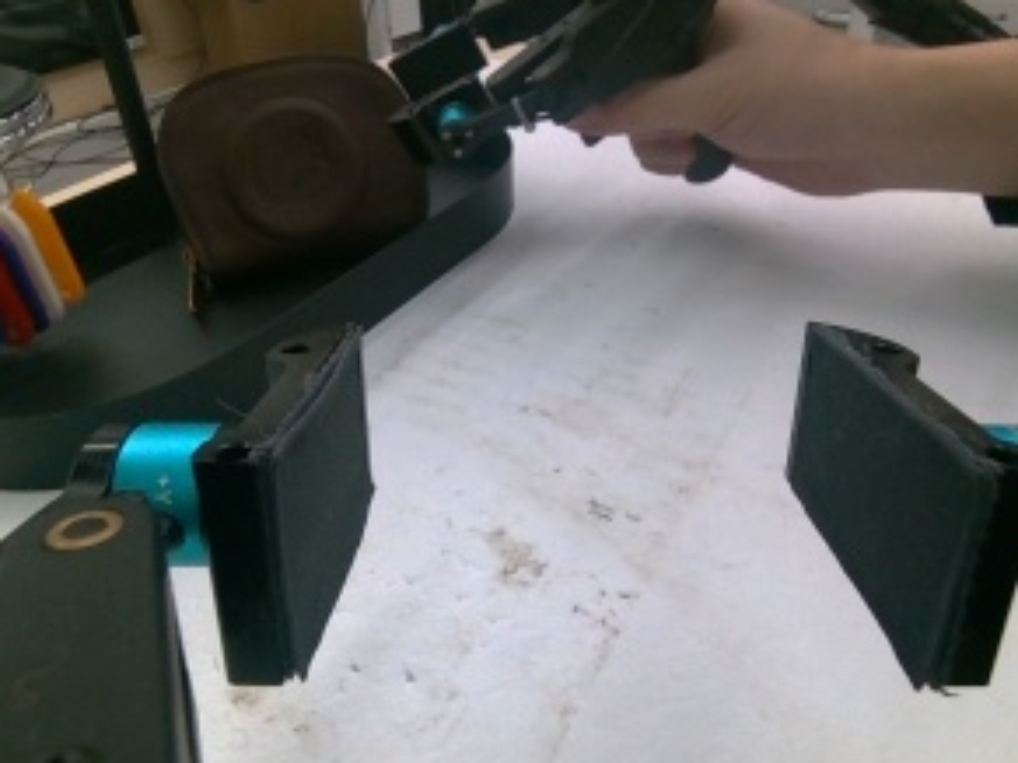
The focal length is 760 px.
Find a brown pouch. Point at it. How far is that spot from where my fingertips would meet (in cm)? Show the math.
Where the fingertips would meet: at (579, 421), depth ≈ 11.4 cm
Brown pouch: at (295, 183), depth ≈ 31.3 cm
Ahead = object depth - fingertip depth = 31.3 - 11.4 = 19.9 cm
Right of the fingertips ≈ -10.0 cm
Down from the fingertips ≈ -8.5 cm
Straight-line distance = √(ahead² + right² + down²) = √(19.9² + (-10.0)² + (-8.5)²) = 23.8 cm
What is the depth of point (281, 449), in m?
0.08
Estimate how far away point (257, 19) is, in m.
2.32
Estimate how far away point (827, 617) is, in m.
0.20
